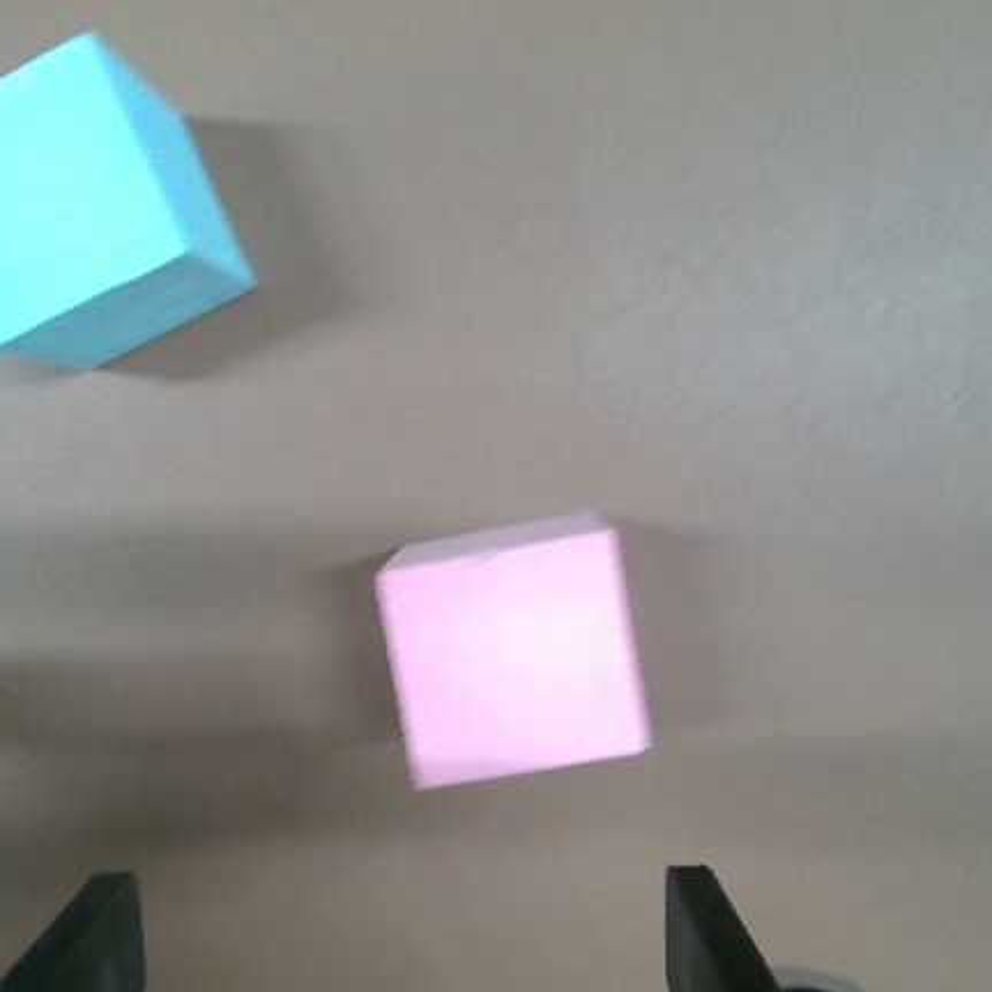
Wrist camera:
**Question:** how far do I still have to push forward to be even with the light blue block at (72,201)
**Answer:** 6.9 centimetres

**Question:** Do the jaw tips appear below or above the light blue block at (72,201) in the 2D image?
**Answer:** below

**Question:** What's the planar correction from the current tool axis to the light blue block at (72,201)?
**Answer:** 8.4 centimetres to the left, 13.9 centimetres up

